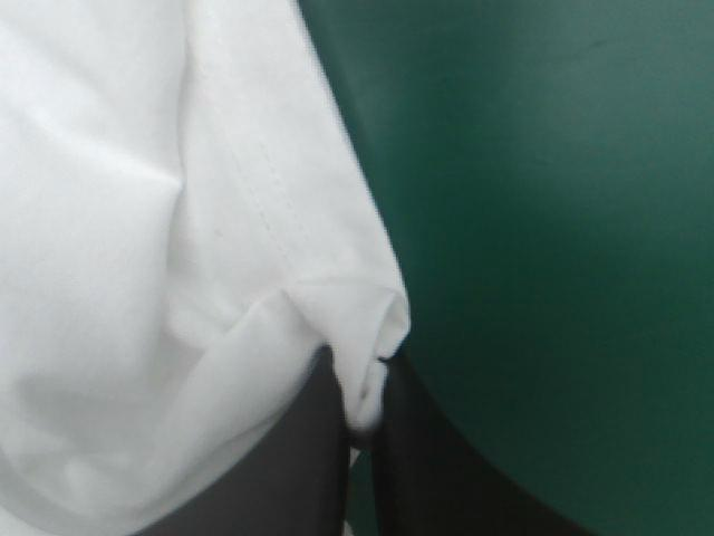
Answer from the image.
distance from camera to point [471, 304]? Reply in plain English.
The distance between the camera and point [471, 304] comes out to 0.114 meters.
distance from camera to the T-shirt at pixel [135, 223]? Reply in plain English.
The distance between the camera and the T-shirt at pixel [135, 223] comes out to 0.108 meters.
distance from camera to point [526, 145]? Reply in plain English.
The distance between the camera and point [526, 145] comes out to 0.100 meters.
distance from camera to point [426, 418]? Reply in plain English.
The distance between the camera and point [426, 418] comes out to 0.088 meters.
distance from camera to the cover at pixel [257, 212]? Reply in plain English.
The distance between the camera and the cover at pixel [257, 212] comes out to 0.108 meters.
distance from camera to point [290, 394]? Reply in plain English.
The distance between the camera and point [290, 394] comes out to 0.118 meters.
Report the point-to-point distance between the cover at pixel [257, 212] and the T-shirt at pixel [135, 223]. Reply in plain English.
The distance of the cover at pixel [257, 212] from the T-shirt at pixel [135, 223] is about 0.024 meters.
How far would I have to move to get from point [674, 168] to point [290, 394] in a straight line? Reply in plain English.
As the crow flies, point [674, 168] to point [290, 394] is 0.086 meters.
